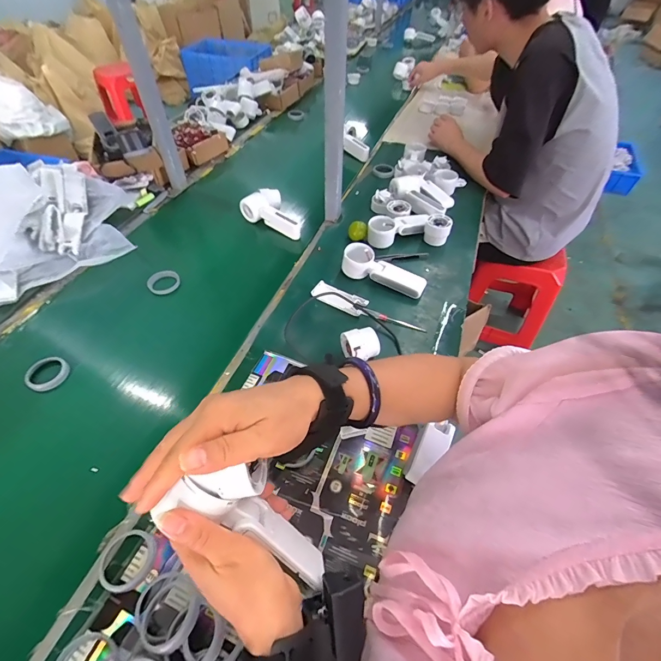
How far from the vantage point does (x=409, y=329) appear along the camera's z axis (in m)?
0.623

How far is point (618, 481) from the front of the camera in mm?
200

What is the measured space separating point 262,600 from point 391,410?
18.3 centimetres

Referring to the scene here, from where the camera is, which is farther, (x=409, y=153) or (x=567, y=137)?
(x=409, y=153)

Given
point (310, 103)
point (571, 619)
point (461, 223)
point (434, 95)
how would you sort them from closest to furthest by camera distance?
1. point (571, 619)
2. point (461, 223)
3. point (434, 95)
4. point (310, 103)

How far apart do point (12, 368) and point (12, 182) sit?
18.85 inches

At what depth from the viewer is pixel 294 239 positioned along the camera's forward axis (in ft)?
2.654

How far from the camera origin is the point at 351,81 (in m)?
1.589

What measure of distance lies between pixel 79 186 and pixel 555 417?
100.6cm

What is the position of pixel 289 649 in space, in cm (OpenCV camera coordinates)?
(-2.6, 20.7, 22.7)

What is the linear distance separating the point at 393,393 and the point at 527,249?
3.060 ft

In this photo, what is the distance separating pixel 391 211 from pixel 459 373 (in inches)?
20.79

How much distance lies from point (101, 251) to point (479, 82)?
4.599 ft

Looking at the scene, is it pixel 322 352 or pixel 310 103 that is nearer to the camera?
pixel 322 352

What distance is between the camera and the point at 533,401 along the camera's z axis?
0.880ft

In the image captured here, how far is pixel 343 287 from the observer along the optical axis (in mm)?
690

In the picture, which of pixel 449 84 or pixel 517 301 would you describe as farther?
pixel 517 301

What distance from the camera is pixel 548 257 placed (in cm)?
107.4

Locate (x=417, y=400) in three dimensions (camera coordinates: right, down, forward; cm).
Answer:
(8.6, 6.9, 34.6)

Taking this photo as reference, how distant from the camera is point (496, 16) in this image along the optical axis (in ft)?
2.895

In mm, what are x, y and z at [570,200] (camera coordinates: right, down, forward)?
(644, -347, 936)

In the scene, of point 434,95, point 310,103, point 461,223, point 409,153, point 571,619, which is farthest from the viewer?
point 310,103

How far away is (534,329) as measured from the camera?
1.333 meters
